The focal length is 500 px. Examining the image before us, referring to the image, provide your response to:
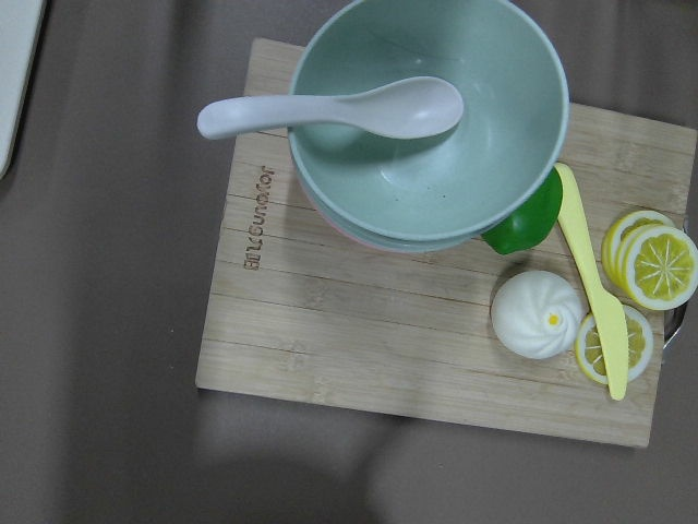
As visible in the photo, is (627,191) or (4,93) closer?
(4,93)

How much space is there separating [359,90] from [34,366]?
0.910 ft

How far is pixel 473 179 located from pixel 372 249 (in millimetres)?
93

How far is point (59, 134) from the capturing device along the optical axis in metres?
0.34

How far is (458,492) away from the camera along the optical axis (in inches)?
14.20

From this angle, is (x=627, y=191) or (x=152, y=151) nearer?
(x=152, y=151)

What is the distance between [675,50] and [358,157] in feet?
0.91

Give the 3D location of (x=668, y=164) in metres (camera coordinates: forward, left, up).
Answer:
(0.372, -0.235, 0.071)

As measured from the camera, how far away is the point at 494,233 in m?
0.32

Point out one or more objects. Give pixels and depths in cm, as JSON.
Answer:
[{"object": "bowl", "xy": [496, 131], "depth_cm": 28.3}]

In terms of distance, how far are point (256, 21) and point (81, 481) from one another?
1.102 feet

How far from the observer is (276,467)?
349 millimetres

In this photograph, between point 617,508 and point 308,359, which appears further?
point 617,508

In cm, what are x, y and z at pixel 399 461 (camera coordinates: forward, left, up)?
(35.7, -3.5, -14.2)

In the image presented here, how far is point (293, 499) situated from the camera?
1.147 ft

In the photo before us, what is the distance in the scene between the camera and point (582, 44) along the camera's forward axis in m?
0.38

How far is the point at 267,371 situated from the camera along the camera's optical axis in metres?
0.34

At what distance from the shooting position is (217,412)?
0.35 m
